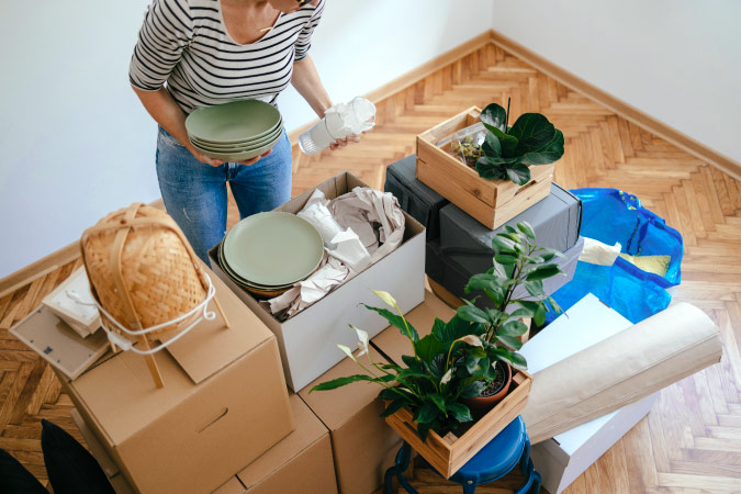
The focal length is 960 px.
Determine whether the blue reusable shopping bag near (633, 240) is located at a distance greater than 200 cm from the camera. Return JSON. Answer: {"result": true}
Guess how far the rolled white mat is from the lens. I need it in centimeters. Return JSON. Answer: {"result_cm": 282}
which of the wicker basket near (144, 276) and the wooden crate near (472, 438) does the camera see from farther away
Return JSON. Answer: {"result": "wooden crate"}
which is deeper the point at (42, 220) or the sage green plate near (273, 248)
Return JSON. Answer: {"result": "point at (42, 220)"}
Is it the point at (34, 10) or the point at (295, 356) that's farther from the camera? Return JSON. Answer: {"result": "point at (34, 10)"}
